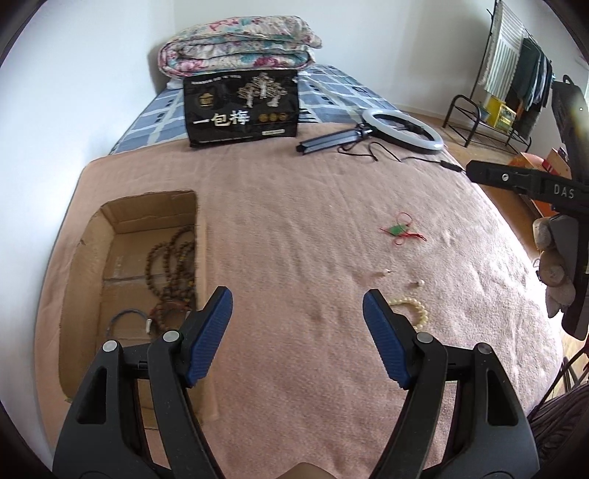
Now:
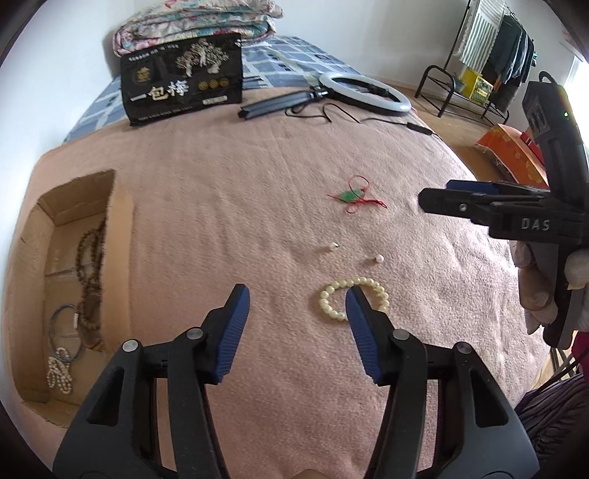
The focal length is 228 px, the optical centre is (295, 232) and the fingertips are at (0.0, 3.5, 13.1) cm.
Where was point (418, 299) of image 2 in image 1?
[449, 316]
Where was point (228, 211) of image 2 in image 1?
[298, 238]
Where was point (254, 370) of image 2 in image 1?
[323, 370]
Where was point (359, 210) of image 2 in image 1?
[404, 242]
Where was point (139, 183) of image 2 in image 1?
[208, 204]
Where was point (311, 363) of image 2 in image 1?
[368, 364]
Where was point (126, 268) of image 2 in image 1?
[204, 281]
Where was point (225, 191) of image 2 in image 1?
[294, 220]
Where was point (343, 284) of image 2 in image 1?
[394, 302]
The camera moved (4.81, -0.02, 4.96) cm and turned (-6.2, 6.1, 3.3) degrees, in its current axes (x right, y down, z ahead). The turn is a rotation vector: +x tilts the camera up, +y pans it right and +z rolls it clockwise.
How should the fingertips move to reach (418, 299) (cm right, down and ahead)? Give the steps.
Match in image 1: (449, 316)
Lens distortion: too large to triangulate
Estimated depth ≈ 21.6 cm
Right of the camera ≈ 13.5 cm
Down from the camera ≈ 7.3 cm
Offset = (right, down, depth) − fingertips = (13.5, 7.3, 21.6) − (0.0, 3.5, 13.1) = (13.5, 3.8, 8.5) cm
Between the fingers? no
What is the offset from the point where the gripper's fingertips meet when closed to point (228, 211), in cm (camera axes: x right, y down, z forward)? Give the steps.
Match in image 1: (298, 238)
Lens distortion: too large to triangulate
Estimated depth ≈ 24.8 cm
Right of the camera ≈ -7.6 cm
Down from the camera ≈ -2.4 cm
Offset = (right, down, depth) − fingertips = (-7.6, -2.4, 24.8) − (0.0, 3.5, 13.1) = (-7.6, -5.9, 11.7) cm
Between the fingers? no
